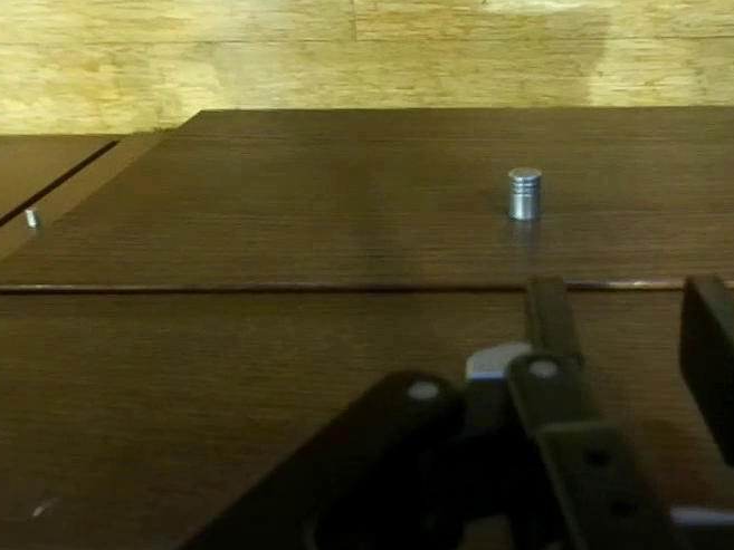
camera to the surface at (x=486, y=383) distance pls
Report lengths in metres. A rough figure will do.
Close to 0.13 m.
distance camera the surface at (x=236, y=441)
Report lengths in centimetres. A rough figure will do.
Roughly 19 cm.
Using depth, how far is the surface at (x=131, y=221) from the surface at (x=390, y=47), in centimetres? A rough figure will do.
The distance is about 96 cm.
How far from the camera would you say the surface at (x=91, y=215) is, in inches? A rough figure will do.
Looks like 13 in.
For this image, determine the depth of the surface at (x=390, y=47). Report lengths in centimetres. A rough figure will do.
Maybe 122 cm.
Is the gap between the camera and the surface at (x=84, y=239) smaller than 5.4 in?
no
